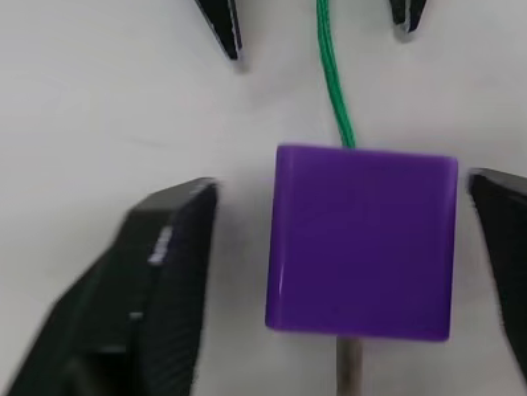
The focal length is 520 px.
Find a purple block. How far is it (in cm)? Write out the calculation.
Pixel: (362, 258)
Edges: (356, 336), (369, 151)
Span in pixels = sqrt((369 - 356)^2 + (336 - 151)^2) = 185 px
True span: about 3.1 cm
Distance = focal length * true span / span in pixels = 520 * 3.1 / 185 = 8.7 cm
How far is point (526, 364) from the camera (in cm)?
8.7
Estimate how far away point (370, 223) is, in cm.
8.9
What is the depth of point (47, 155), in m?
0.112
